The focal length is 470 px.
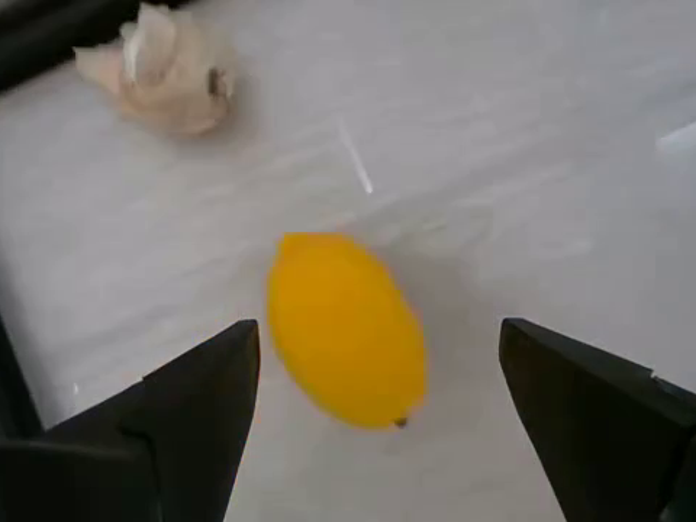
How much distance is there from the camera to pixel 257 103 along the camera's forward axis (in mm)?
186

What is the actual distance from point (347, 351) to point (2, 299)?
14.9cm

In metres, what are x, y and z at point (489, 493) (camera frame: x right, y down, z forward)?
(0.053, 0.087, 0.175)

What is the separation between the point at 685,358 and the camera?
0.572ft

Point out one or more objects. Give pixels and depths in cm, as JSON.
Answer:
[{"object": "garlic bulb", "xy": [164, 71], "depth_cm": 14.8}, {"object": "yellow fruit", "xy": [345, 332], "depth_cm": 13.8}]

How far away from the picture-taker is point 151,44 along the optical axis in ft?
0.480

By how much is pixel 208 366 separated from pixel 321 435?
0.111 metres

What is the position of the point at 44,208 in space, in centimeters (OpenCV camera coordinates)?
(-12.4, -2.2, 18.7)

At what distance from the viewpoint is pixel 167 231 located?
18.5 centimetres

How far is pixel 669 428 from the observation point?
0.061 m

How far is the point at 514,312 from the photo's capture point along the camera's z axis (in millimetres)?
178

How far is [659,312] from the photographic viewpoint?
6.92 inches

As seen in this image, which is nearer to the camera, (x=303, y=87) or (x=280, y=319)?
(x=280, y=319)

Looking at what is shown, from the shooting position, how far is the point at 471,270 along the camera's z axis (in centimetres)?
17.9

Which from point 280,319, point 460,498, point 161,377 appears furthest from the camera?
point 460,498

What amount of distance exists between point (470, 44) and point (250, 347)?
0.485ft

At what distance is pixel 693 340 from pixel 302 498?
15.7 centimetres

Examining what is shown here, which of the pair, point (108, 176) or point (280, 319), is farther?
point (108, 176)
